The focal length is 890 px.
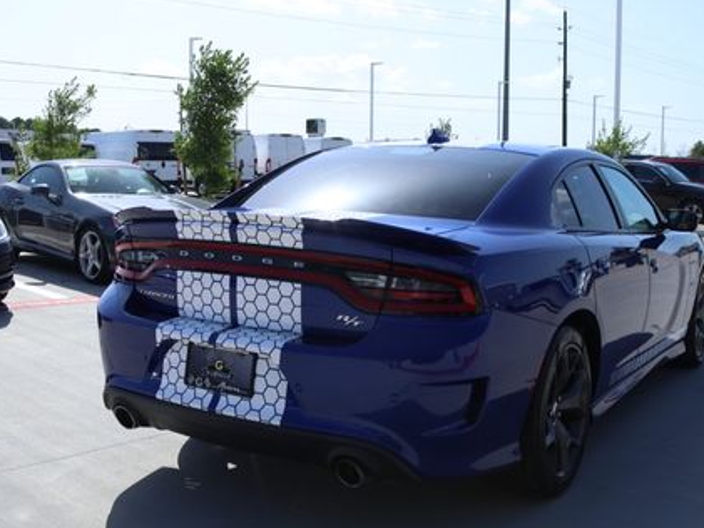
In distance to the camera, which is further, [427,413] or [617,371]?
[617,371]

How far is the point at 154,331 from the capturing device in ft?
11.5

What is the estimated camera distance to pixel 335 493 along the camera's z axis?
3.78m

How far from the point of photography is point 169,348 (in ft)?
11.3

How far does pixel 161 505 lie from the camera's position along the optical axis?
3.62m

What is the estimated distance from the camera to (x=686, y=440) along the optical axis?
4.57 m

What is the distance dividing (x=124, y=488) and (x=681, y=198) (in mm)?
19581

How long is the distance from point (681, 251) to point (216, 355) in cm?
341

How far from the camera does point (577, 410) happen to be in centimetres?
383

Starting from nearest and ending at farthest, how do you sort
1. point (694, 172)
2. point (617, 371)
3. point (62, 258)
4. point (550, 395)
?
1. point (550, 395)
2. point (617, 371)
3. point (62, 258)
4. point (694, 172)

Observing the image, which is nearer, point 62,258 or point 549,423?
point 549,423

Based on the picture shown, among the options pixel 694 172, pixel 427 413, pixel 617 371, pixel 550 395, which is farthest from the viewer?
pixel 694 172

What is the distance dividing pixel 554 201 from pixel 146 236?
1.80 meters

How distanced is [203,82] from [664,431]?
24.8 m

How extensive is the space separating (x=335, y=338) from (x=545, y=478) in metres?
1.13

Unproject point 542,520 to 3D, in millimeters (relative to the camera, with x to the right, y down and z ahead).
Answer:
(754, 1015, 3514)

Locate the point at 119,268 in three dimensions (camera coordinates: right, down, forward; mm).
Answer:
(-999, 18, 3851)

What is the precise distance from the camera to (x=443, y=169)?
4.08 metres

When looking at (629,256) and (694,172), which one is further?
(694,172)

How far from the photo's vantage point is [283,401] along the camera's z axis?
10.2ft

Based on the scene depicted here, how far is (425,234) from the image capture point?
123 inches

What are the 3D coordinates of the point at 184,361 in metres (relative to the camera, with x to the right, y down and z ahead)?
(-0.63, 0.37, 3.38)

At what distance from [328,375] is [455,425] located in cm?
47
